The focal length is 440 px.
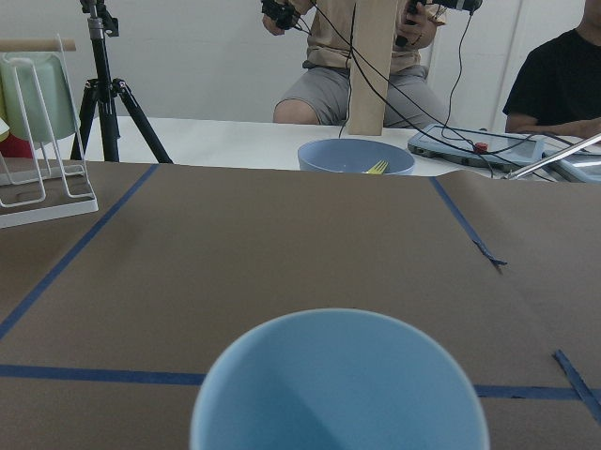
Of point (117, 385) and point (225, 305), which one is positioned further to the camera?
point (225, 305)

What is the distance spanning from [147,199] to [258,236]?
6.40 inches

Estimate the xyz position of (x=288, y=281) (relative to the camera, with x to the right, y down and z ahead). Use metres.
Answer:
(-0.011, 0.048, 0.383)

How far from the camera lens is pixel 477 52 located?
2.359 meters

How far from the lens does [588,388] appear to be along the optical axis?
288 mm

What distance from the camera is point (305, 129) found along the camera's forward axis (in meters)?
1.219

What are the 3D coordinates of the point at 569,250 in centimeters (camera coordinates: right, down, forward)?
(28.1, 2.4, 45.6)

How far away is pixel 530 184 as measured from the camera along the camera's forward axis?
62.6 centimetres

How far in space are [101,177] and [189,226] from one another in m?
0.192

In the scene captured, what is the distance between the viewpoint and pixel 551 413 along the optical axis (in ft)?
0.880

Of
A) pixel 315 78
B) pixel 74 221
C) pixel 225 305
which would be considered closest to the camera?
pixel 225 305

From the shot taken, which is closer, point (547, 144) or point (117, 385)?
point (117, 385)

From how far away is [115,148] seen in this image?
729 millimetres

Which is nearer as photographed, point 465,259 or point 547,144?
point 465,259

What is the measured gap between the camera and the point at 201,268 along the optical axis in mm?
396

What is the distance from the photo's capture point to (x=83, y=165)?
1.990 ft

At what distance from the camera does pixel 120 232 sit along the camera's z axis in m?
0.447

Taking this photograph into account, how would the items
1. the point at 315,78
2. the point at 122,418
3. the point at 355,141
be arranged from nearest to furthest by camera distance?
the point at 122,418 → the point at 355,141 → the point at 315,78

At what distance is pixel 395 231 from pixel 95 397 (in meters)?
0.328

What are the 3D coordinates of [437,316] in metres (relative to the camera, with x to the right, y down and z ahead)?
(0.109, 0.071, 0.350)

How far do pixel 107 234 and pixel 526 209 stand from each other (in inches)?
19.26

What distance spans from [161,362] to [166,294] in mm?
77

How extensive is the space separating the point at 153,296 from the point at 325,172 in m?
0.346
